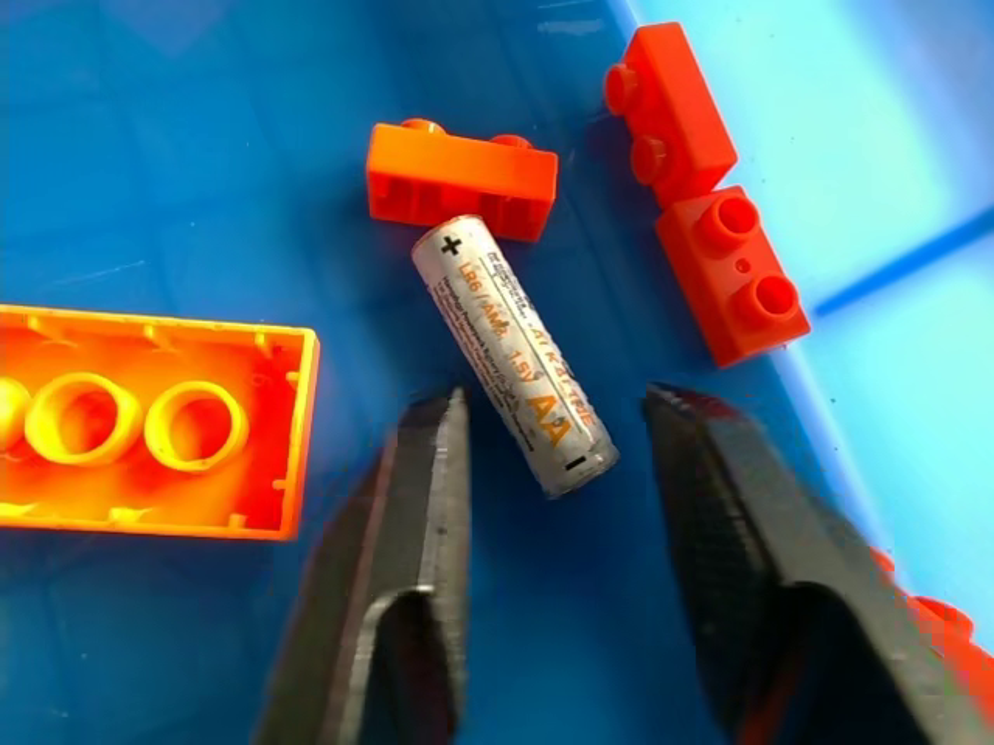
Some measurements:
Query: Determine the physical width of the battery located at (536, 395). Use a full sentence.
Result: The battery located at (536, 395) measures 1.3 centimetres across.
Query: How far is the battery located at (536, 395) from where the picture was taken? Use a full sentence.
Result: From the look of it, the battery located at (536, 395) is 9.8 centimetres from the camera.
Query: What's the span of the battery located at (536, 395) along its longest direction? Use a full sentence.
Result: The actual length of the battery located at (536, 395) is close to 4.9 centimetres.
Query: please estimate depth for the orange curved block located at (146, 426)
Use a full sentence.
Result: From the viewpoint of this photo, the orange curved block located at (146, 426) is 8.7 centimetres away.
